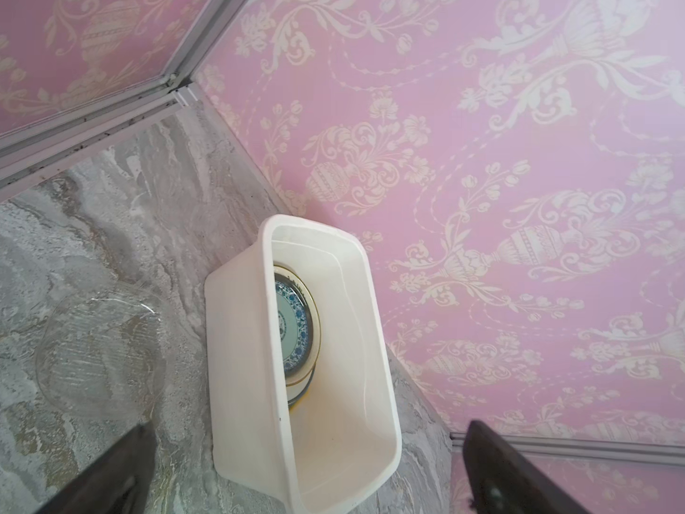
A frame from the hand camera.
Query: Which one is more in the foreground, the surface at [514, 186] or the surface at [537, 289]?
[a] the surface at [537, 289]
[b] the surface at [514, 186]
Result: [b]
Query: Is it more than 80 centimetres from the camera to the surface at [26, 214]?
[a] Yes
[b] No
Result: [b]
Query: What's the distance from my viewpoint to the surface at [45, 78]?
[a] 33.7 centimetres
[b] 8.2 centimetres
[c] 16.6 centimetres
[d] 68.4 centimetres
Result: [a]
